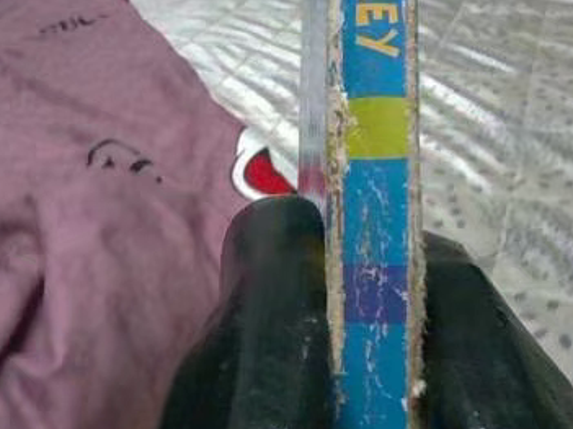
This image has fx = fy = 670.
Query: Is it more than 100 centimeters from the camera to the spot at pixel x=503, y=190?
1) No
2) Yes
Result: 1) No
Query: From where the camera stands, is the spot at pixel x=49, y=111 or the spot at pixel x=531, y=256 closer?
1) the spot at pixel x=531, y=256
2) the spot at pixel x=49, y=111
Result: 1) the spot at pixel x=531, y=256
Query: What's the range from the camera to the spot at pixel x=219, y=176?
1) 27.1 centimeters
2) 111.0 centimeters
3) 43.3 centimeters
4) 69.3 centimeters
Result: 3) 43.3 centimeters
Query: The spot at pixel x=175, y=411 vs the spot at pixel x=44, y=2, which is nearer the lens?
1) the spot at pixel x=175, y=411
2) the spot at pixel x=44, y=2
Result: 1) the spot at pixel x=175, y=411
Query: What's the depth to the spot at pixel x=284, y=152?
1) 113.2 centimeters
2) 34.2 centimeters
3) 50.9 centimeters
4) 75.9 centimeters
Result: 3) 50.9 centimeters
Query: Straight-line distance, the spot at pixel x=219, y=176 to the spot at pixel x=49, y=111?
1) 6.8 centimeters
2) 14.6 centimeters
3) 21.3 centimeters
4) 9.9 centimeters
Result: 3) 21.3 centimeters
Query: Estimate the real-world distance between the spot at pixel x=284, y=152 and the spot at pixel x=44, y=2.
1) 96.2 centimeters
2) 51.7 centimeters
Result: 2) 51.7 centimeters
